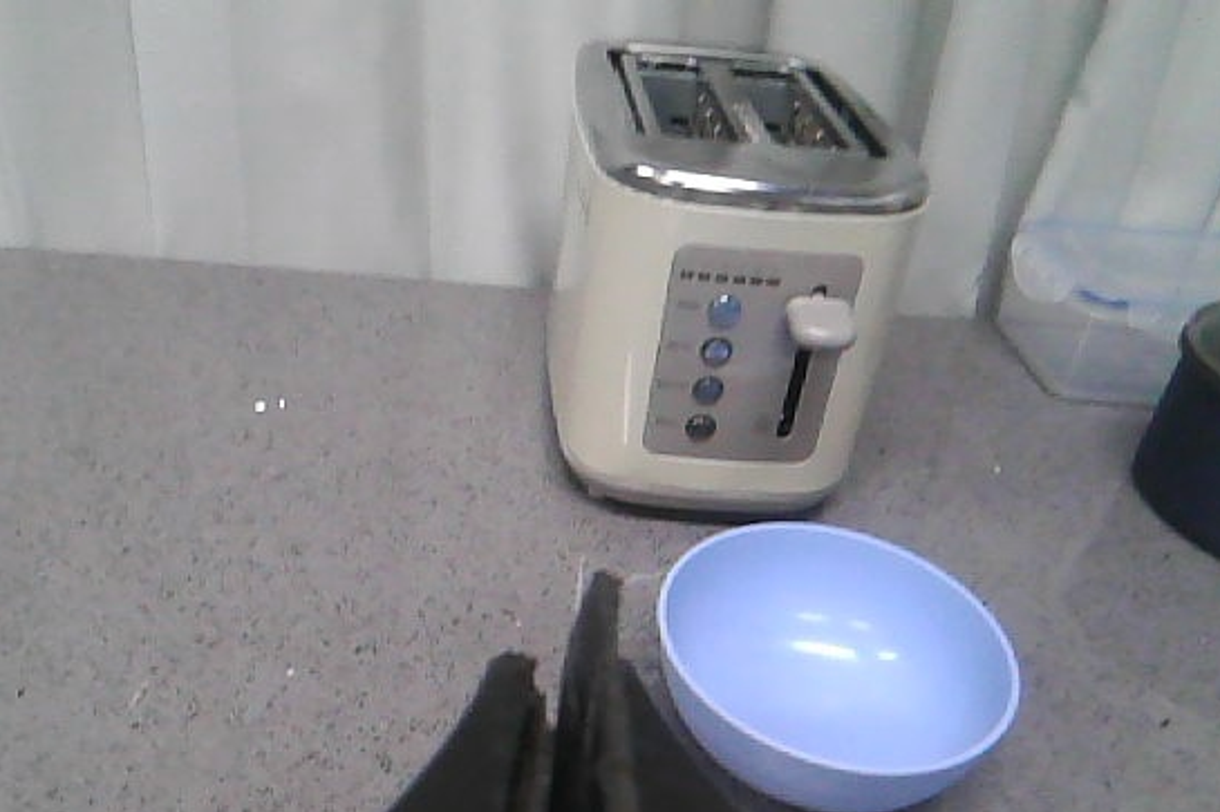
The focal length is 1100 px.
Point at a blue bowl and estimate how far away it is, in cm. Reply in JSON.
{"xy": [836, 669], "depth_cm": 46.1}
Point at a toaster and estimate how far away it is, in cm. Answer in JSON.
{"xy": [746, 202], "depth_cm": 45.0}
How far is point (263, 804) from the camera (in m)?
0.396
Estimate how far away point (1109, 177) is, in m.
0.743
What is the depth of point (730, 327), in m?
0.482
